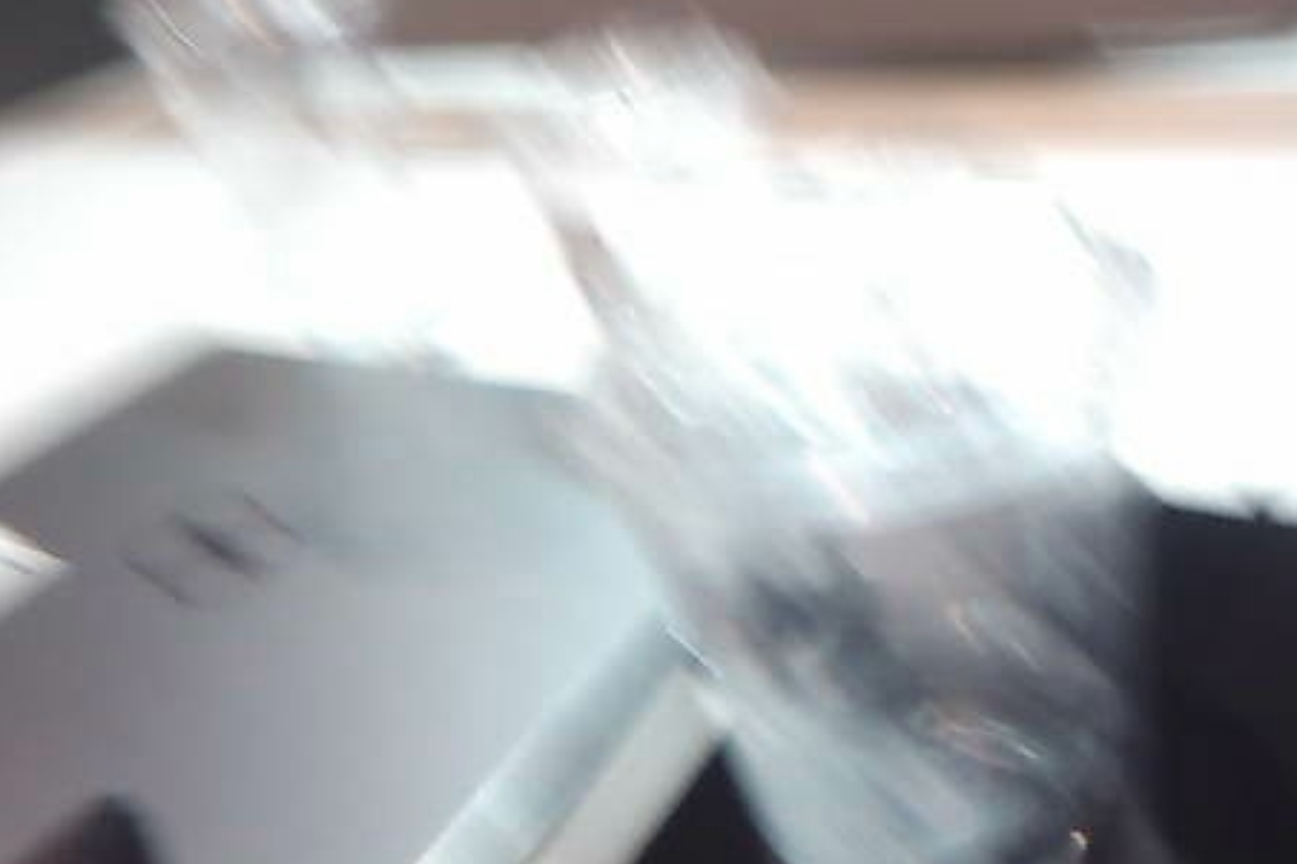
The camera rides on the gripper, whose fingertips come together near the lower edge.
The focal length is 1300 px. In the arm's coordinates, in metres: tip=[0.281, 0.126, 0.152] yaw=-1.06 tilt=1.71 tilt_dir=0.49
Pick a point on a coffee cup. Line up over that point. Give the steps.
Coffee cup: pixel (899, 575)
Where the gripper would land: below the picture
Error right in the picture ≈ 0.024 m
Error up in the picture ≈ 0.077 m
Picture right, in the arm's axes = (cos(yaw), sin(yaw)) = (cos(-1.06), sin(-1.06)) = (0.489, -0.872)
Picture up, in the arm's axes = (-sin(yaw), cos(yaw)) = (0.872, 0.489)
Move = error right × picture right + error up × picture up = 0.024 × (0.489, -0.872) + 0.077 × (0.872, 0.489) = (0.079, 0.017) m
Goal = tip + move = (0.281, 0.126) + (0.079, 0.017) = (0.360, 0.143) m
Length of the move = √(0.079² + 0.017²) = 0.081 m
Lined up before moving (within 0.02 m)? 0.081 ≥ 0.02, so no
